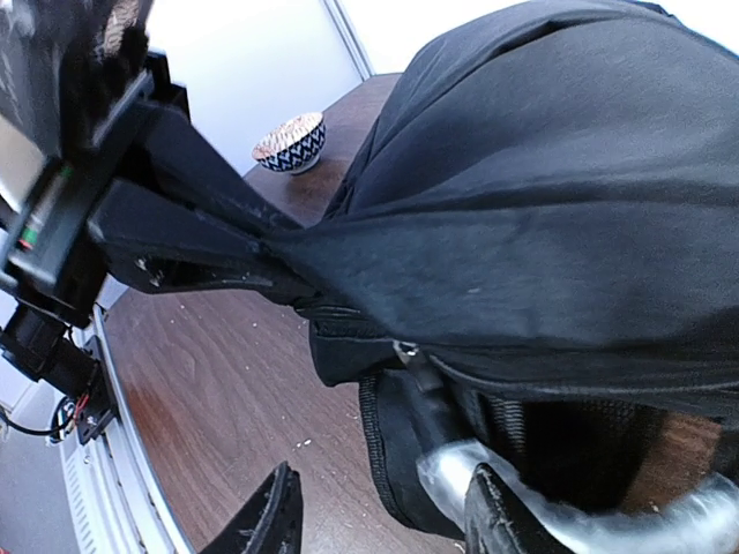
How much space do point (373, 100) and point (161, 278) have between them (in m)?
0.608

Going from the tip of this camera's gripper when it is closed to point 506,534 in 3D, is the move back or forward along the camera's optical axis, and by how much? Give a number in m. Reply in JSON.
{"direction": "back", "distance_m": 0.033}

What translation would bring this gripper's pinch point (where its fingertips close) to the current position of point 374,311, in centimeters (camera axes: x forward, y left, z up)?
(0.4, 0.2, 4.6)

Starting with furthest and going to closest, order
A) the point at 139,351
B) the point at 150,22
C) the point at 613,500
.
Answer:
the point at 150,22, the point at 139,351, the point at 613,500

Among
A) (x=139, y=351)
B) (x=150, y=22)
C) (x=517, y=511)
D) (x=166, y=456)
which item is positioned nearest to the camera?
(x=517, y=511)

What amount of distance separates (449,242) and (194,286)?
105 mm

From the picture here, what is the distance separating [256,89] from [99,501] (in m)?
0.695

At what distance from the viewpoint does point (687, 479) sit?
13.7cm

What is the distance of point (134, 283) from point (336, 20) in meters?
0.798

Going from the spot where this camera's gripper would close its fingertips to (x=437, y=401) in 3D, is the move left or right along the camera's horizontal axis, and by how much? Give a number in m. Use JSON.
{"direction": "right", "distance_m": 0.018}

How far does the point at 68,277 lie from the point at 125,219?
2.5cm

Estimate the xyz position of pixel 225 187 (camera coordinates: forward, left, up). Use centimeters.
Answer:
(11.8, 4.8, 2.8)

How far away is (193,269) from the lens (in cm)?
14.3

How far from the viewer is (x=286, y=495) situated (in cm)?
7.6

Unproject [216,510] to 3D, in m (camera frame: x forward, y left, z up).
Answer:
(0.235, 0.116, -0.173)

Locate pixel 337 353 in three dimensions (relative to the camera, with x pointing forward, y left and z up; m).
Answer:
(0.162, 0.016, -0.033)

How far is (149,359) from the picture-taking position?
1.294 ft

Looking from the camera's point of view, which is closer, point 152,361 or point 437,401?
point 437,401

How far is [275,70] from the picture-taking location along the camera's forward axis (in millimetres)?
678

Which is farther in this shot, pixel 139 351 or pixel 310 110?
pixel 310 110

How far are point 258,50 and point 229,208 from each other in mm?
684

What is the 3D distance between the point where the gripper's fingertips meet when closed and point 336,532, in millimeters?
148

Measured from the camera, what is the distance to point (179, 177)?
0.110 meters

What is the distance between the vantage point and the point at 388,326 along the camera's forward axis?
93 millimetres

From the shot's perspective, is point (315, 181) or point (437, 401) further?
point (315, 181)

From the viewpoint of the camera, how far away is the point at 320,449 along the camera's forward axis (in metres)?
0.243

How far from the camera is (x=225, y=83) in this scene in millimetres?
617
